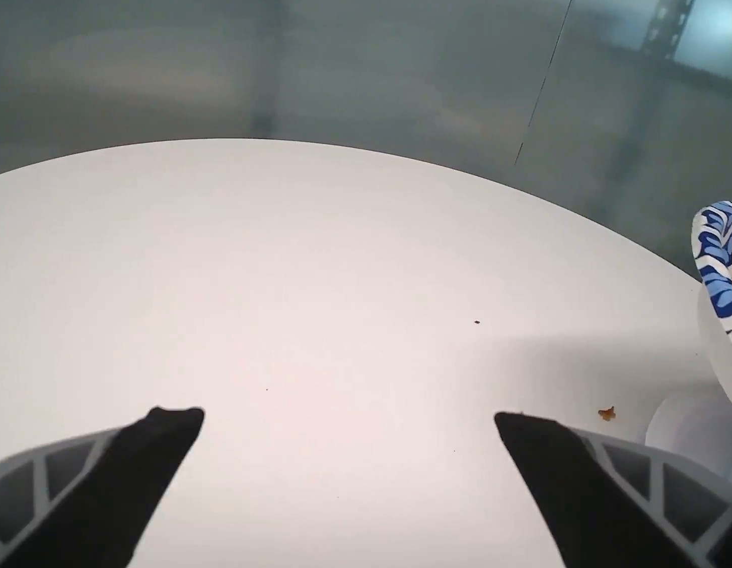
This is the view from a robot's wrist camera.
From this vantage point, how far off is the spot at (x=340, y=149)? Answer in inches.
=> 27 in
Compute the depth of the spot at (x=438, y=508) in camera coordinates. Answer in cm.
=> 26 cm
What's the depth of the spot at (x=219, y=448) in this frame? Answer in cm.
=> 26 cm
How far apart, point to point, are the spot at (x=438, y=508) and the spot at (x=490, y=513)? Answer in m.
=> 0.03 m
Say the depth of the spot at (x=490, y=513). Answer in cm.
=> 26 cm
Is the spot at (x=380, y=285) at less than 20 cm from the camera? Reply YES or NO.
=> NO
